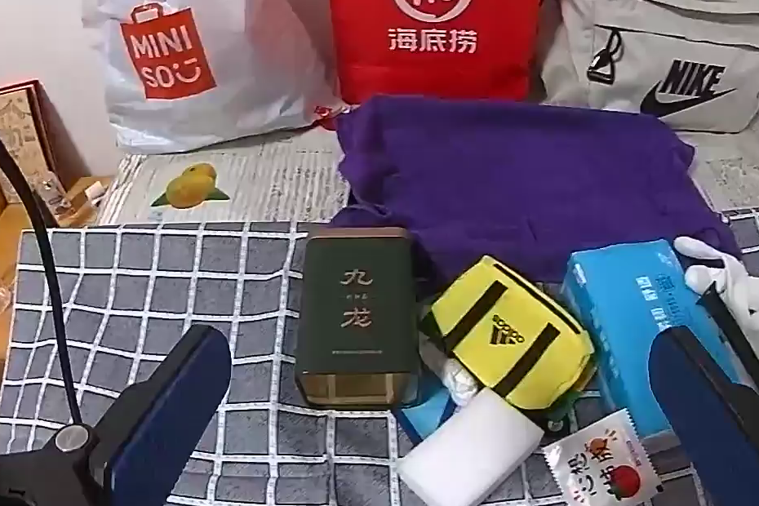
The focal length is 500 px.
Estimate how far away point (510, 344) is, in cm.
32.0
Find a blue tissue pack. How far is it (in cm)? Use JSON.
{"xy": [628, 291], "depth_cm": 33.8}
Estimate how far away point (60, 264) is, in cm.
37.6
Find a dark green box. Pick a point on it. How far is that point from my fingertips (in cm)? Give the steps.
Where the fingertips would meet: at (439, 317), depth ≈ 13.1 cm
Dark green box: at (357, 343), depth ≈ 30.1 cm
Forward = object depth − fingertip depth = 30.1 − 13.1 = 17.0 cm
Right of the fingertips ≈ -5.2 cm
Down from the fingertips ≈ 6.3 cm
Distance = √(forward² + right² + down²) = √(17.0² + (-5.2)² + 6.3²) = 18.9 cm
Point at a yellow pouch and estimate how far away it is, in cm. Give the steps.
Pixel: (497, 321)
Opposite edges: (477, 378), (551, 298)
Span in the image = √((551 − 477)² + (378 − 298)²) = 109 px
Actual span ≈ 7.3 cm
Depth = focal length × actual span ÷ span in the image = 500 × 7.3 ÷ 109 = 33.5 cm
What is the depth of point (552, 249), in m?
0.392
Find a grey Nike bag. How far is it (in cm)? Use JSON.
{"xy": [646, 33], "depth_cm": 51.8}
